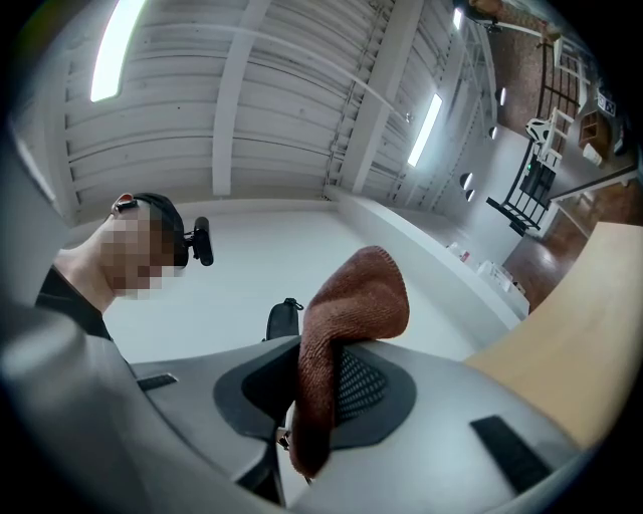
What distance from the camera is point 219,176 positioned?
3.163 feet

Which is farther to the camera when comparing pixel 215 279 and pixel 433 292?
pixel 433 292

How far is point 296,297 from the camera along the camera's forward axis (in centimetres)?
72.6

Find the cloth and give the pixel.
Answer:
(347, 322)

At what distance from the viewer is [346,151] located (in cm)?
168.2

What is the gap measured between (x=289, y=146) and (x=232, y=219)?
945 mm

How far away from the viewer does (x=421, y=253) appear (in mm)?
1122

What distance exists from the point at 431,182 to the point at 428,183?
0.189 meters

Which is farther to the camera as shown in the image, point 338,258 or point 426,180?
point 426,180

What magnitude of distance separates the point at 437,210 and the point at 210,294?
6.615m

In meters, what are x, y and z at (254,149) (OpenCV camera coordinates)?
(-0.605, -0.973, 1.172)

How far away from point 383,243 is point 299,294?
39.05 inches

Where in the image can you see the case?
(283, 320)

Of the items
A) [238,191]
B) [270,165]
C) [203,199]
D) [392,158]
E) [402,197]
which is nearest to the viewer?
[203,199]

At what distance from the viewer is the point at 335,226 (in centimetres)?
144.5

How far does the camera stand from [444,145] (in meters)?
2.570

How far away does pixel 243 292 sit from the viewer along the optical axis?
2.144ft

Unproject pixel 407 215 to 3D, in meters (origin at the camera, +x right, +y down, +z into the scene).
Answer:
(1.771, -0.795, 2.791)

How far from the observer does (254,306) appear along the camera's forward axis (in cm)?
62.1
